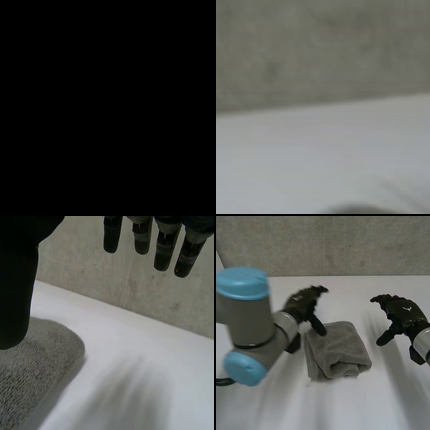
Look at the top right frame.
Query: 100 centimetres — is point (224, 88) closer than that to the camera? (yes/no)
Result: Yes
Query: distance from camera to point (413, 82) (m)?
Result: Around 0.892 metres.
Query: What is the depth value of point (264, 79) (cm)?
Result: That's 71.4 centimetres.
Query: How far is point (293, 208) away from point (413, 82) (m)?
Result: About 0.579 metres.
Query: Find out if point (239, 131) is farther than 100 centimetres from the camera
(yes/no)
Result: No
